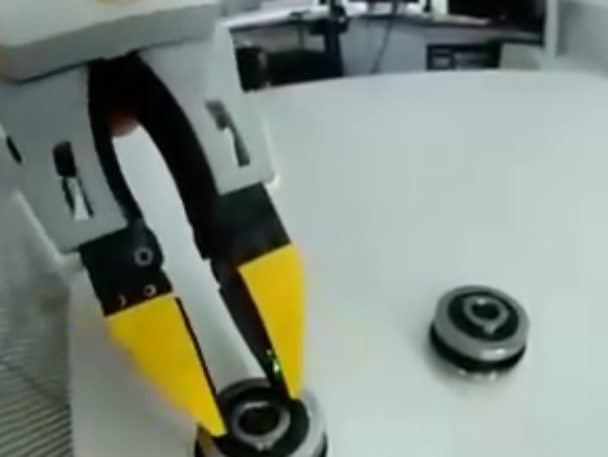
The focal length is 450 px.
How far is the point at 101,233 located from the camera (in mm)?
115

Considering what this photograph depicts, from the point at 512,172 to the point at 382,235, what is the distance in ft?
0.53

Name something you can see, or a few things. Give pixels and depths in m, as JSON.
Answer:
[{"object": "wheel", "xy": [263, 441], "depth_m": 0.120}]

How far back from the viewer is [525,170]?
1.143 ft

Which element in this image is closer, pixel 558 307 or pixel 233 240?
pixel 233 240

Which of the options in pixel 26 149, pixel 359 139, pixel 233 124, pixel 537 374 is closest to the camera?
pixel 26 149

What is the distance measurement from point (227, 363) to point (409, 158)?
0.26 meters

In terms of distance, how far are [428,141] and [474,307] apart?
0.875 ft

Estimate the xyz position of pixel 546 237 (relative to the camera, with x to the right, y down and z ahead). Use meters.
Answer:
(0.156, 0.003, 0.255)

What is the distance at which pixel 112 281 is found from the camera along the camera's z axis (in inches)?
4.49

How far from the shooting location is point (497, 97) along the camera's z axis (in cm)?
58.8

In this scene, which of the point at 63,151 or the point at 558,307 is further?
the point at 558,307

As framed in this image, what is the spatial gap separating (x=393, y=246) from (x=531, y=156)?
0.23 meters

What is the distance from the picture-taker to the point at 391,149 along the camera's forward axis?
0.39 m

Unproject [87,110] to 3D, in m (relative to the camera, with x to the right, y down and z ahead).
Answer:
(-0.065, -0.037, 0.121)

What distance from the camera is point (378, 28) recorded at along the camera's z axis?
79.19 inches

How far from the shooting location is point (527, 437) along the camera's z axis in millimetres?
137

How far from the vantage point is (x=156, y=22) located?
12.1 cm
